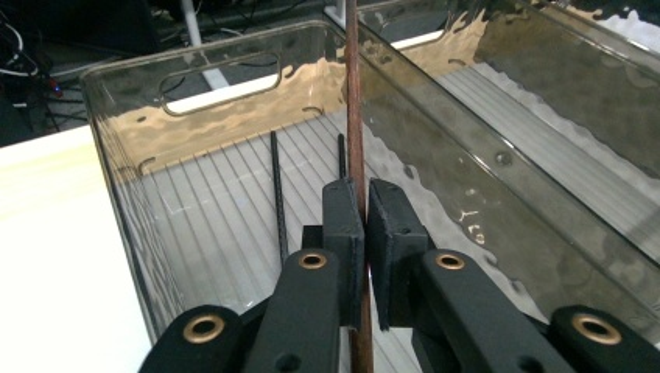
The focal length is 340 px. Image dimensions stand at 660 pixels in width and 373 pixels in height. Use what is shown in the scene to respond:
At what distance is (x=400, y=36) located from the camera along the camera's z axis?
11.99 inches

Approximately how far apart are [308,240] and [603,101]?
0.301 metres

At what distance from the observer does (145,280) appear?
0.118 metres

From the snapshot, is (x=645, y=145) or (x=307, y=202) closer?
(x=307, y=202)

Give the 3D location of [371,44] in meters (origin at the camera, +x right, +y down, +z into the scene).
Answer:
(0.028, -0.097, 0.230)

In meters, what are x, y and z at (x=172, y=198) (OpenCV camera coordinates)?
(-0.106, 0.008, 0.226)

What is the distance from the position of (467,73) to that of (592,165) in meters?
0.141

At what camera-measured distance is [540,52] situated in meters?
0.295

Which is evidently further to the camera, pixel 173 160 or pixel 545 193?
pixel 173 160

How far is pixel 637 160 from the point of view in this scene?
0.873 feet

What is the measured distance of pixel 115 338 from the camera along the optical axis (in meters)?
0.172

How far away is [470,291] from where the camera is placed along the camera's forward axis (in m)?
0.063

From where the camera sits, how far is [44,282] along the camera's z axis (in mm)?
186

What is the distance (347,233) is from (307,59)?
0.202 meters

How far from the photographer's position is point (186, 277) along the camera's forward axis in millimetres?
194

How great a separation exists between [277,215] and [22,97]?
1259 mm

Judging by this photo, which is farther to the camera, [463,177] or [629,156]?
[629,156]
